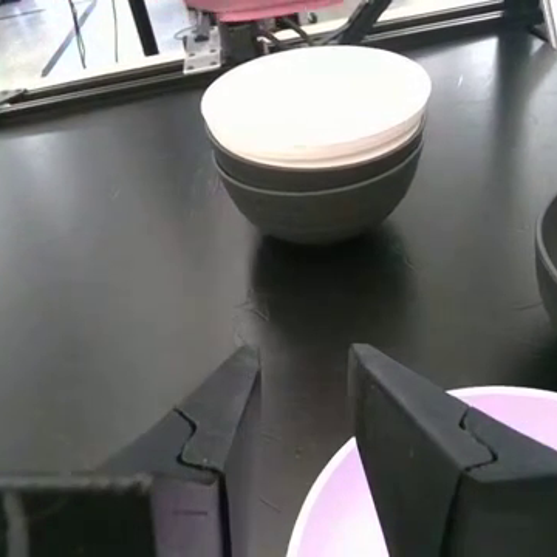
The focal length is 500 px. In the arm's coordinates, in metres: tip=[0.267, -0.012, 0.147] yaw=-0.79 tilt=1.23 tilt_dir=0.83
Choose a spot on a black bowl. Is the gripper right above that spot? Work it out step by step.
Black bowl: at (265, 177)
Going straight down, the gripper lands: below the picture
Gap right in the picture ~ -0.017 m
Gap up in the picture ~ 0.213 m
Picture right, in the arm's axes = (cos(yaw), sin(yaw)) = (cos(-0.79), sin(-0.79)) = (0.704, -0.710)
Picture up, in the arm's axes = (-sin(yaw), cos(yaw)) = (0.710, 0.704)
Move = gap right * picture right + gap up * picture up = -0.017 * (0.704, -0.710) + 0.213 * (0.710, 0.704) = (0.139, 0.162) m
Target = tip + move = (0.267, -0.012) + (0.139, 0.162) = (0.406, 0.150) m
Distance to move = sqrt(0.139**2 + 0.162**2) = 0.213 m
Lined up (within 0.02 m)? 0.213 >= 0.02, so no
